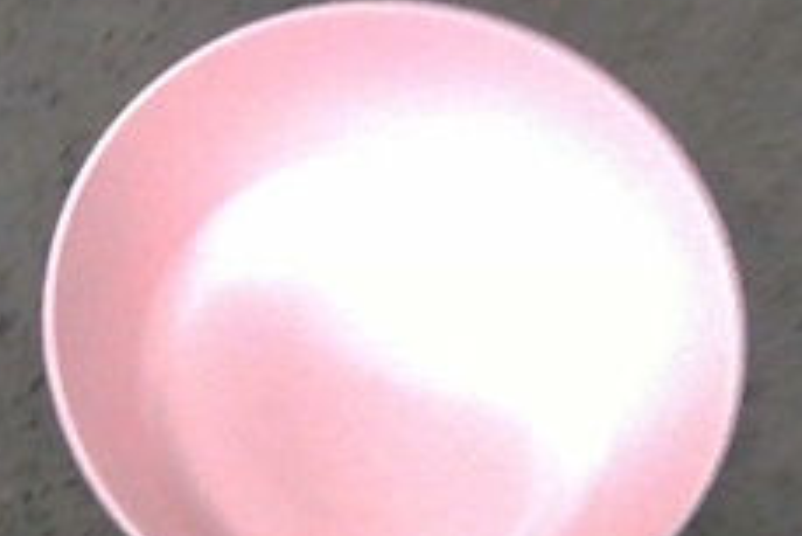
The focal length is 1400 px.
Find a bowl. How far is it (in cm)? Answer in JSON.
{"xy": [393, 331], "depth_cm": 28.4}
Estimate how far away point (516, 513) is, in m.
0.27
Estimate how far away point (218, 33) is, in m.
0.30
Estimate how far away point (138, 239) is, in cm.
25.5
